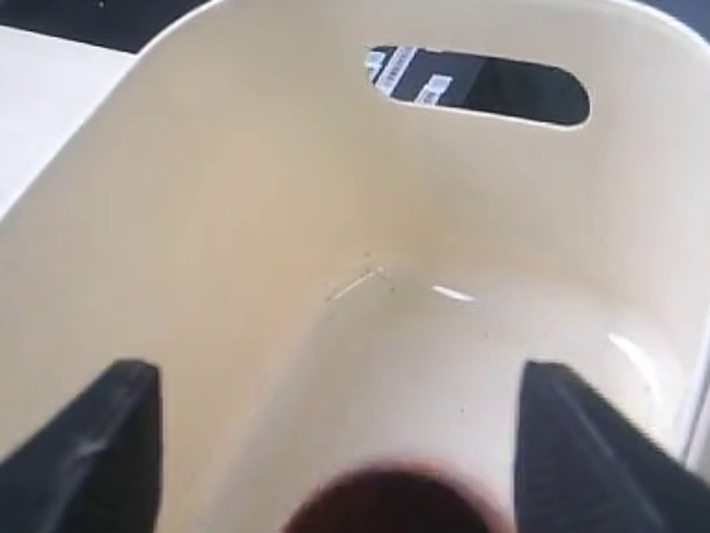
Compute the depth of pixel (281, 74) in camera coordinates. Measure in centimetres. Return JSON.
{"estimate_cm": 30.1}
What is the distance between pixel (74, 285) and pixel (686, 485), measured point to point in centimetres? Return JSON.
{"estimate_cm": 21.2}
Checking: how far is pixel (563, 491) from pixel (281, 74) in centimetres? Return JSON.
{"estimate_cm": 22.2}
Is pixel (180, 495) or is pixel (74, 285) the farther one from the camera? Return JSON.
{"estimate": "pixel (180, 495)"}
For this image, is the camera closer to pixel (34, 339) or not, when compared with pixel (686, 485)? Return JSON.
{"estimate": false}
